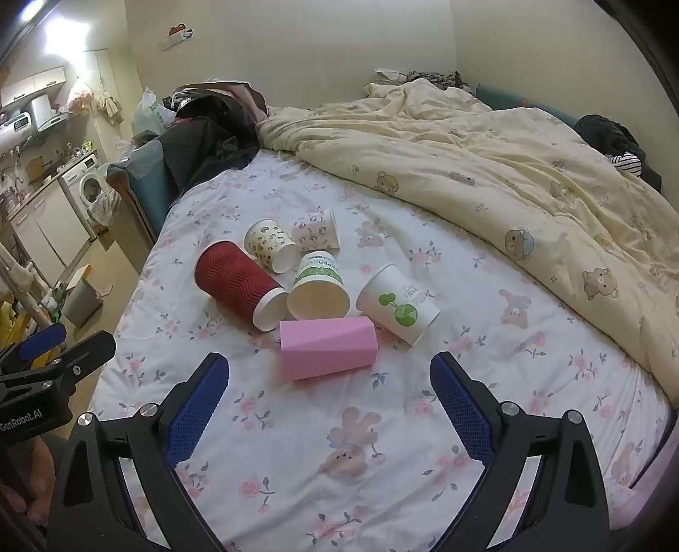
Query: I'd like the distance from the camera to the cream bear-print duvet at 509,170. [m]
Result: 0.446 m
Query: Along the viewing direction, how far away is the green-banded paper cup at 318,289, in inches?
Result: 11.5 in
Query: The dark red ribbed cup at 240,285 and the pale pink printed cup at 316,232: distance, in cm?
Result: 15.0 cm
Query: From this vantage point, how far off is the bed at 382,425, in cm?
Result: 22.7 cm
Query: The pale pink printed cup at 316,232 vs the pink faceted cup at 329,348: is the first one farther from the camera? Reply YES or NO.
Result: YES
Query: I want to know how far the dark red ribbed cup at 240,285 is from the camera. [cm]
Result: 31.0 cm
